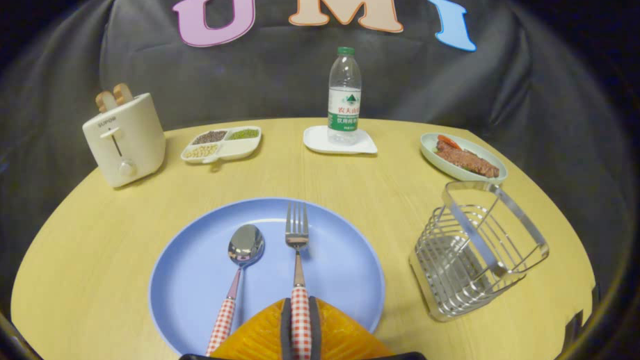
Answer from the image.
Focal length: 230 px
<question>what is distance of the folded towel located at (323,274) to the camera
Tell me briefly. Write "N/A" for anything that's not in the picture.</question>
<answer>N/A</answer>
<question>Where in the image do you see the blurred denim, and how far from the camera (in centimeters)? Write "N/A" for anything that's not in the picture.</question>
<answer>N/A</answer>
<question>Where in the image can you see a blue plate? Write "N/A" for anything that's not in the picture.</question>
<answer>(341,265)</answer>
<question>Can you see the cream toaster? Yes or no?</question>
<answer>yes</answer>
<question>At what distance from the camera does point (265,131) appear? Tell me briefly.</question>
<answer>Along the camera's viewing axis, point (265,131) is 52.4 cm out.</answer>
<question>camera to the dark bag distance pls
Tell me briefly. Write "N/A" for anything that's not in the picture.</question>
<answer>N/A</answer>
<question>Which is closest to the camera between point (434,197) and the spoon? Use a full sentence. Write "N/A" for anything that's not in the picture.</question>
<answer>Comparing how far point (434,197) and the spoon are from the camera, the nearer is the spoon.</answer>
